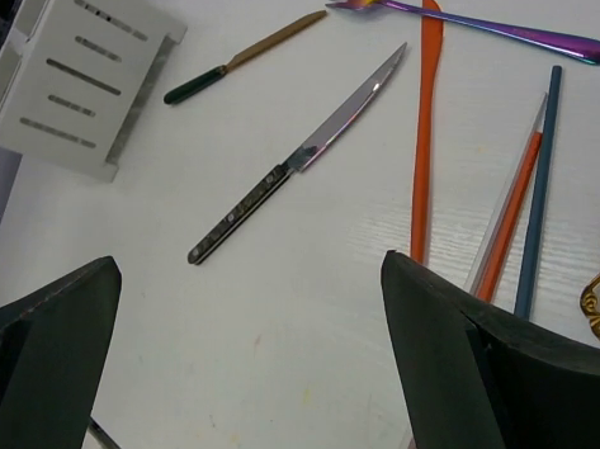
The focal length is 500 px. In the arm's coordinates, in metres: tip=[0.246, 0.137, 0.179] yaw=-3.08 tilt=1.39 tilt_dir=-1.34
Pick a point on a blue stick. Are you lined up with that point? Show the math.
Blue stick: at (525, 291)
Going straight down, the gripper lands at: (468, 333)
Offset right in the image ≈ 0.033 m
Offset up in the image ≈ 0.015 m
Image right, in the arm's axes = (cos(yaw), sin(yaw)) = (cos(-3.08), sin(-3.08)) = (-0.998, -0.062)
Image up, in the arm's axes = (-sin(yaw), cos(yaw)) = (0.062, -0.998)
Move = offset right × image right + offset up × image up = 0.033 × (-0.998, -0.062) + 0.015 × (0.062, -0.998) = (-0.032, -0.017) m
New position = tip + move = (0.246, 0.137) + (-0.032, -0.017) = (0.214, 0.120) m
Length of the move = √((-0.032)² + (-0.017)²) = 0.036 m
Lined up (within 0.02 m)? 0.036 ≥ 0.02, so no
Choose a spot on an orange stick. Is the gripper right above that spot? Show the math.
Orange stick: at (497, 256)
Going straight down, the gripper lands at: (468, 333)
Offset right in the image ≈ 0.023 m
Offset up in the image ≈ 0.035 m
Image right, in the arm's axes = (cos(yaw), sin(yaw)) = (cos(-3.08), sin(-3.08)) = (-0.998, -0.062)
Image up, in the arm's axes = (-sin(yaw), cos(yaw)) = (0.062, -0.998)
Move = offset right × image right + offset up × image up = 0.023 × (-0.998, -0.062) + 0.035 × (0.062, -0.998) = (-0.021, -0.036) m
New position = tip + move = (0.246, 0.137) + (-0.021, -0.036) = (0.225, 0.101) m
Length of the move = √((-0.021)² + (-0.036)²) = 0.042 m
Lined up (within 0.02 m)? 0.042 ≥ 0.02, so no
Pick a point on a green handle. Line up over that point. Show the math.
Green handle: at (195, 85)
Going straight down, the gripper lands at: (468, 333)
Offset right in the image ≈ -0.206 m
Offset up in the image ≈ 0.255 m
Image right, in the arm's axes = (cos(yaw), sin(yaw)) = (cos(-3.08), sin(-3.08)) = (-0.998, -0.062)
Image up, in the arm's axes = (-sin(yaw), cos(yaw)) = (0.062, -0.998)
Move = offset right × image right + offset up × image up = -0.206 × (-0.998, -0.062) + 0.255 × (0.062, -0.998) = (0.221, -0.242) m
New position = tip + move = (0.246, 0.137) + (0.221, -0.242) = (0.467, -0.105) m
Length of the move = √(0.221² + (-0.242)²) = 0.328 m
Lined up before the move (within 0.02 m)? 0.328 ≥ 0.02, so no
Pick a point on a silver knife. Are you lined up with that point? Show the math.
Silver knife: at (320, 140)
Going straight down, the gripper lands at: (468, 333)
Offset right in the image ≈ -0.074 m
Offset up in the image ≈ 0.142 m
Image right, in the arm's axes = (cos(yaw), sin(yaw)) = (cos(-3.08), sin(-3.08)) = (-0.998, -0.062)
Image up, in the arm's axes = (-sin(yaw), cos(yaw)) = (0.062, -0.998)
Move = offset right × image right + offset up × image up = -0.074 × (-0.998, -0.062) + 0.142 × (0.062, -0.998) = (0.083, -0.137) m
New position = tip + move = (0.246, 0.137) + (0.083, -0.137) = (0.329, 0.000) m
Length of the move = √(0.083² + (-0.137)²) = 0.160 m
Lined up (within 0.02 m)? 0.160 ≥ 0.02, so no
